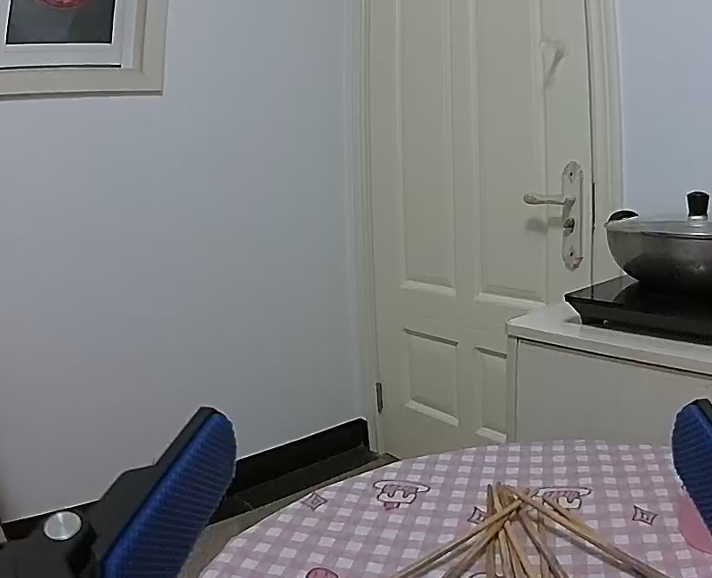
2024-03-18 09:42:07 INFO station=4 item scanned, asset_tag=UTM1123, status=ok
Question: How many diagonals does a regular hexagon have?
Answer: Nine

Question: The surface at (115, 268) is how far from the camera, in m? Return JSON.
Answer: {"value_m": 1.48}

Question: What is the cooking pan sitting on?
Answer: A flat black cooktop

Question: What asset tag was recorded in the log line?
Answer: UTM1123

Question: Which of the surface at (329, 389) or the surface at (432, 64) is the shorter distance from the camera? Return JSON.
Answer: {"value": "surface at (432, 64)"}

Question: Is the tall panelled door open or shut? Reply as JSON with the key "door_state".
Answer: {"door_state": "shut"}

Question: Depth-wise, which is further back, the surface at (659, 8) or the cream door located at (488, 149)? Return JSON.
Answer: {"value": "cream door located at (488, 149)"}

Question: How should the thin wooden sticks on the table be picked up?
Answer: Gather them gently into a bundle and grip them around the middle so they don't snap or scatter.

